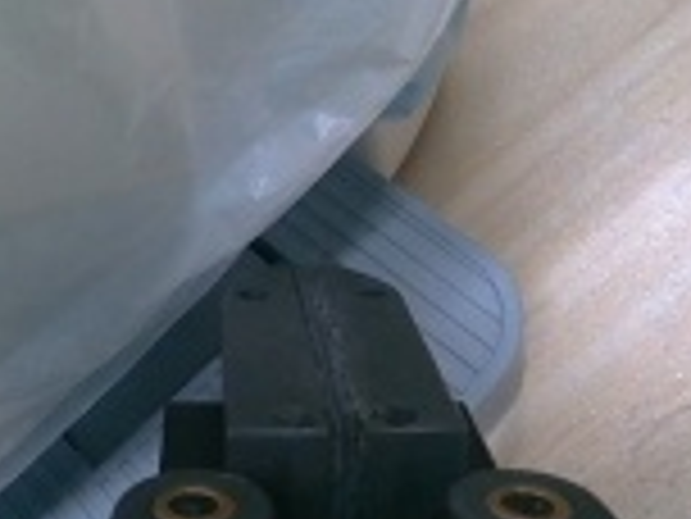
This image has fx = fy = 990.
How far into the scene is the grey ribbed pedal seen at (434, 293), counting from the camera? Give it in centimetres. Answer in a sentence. The range from the camera to the grey ribbed pedal seen at (434, 293) is 12.2 centimetres.
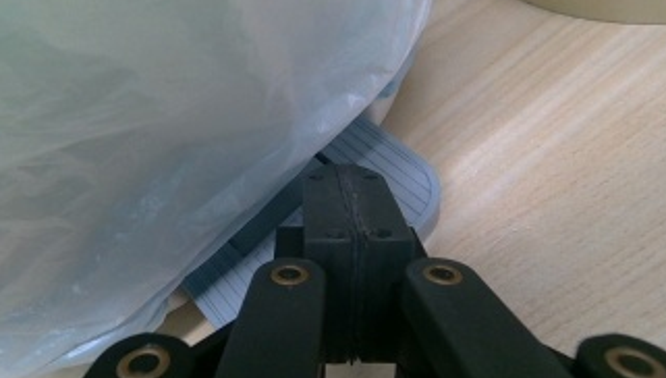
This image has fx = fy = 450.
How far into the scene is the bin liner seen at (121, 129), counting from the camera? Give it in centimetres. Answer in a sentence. The range from the camera to the bin liner seen at (121, 129) is 6.0 centimetres.
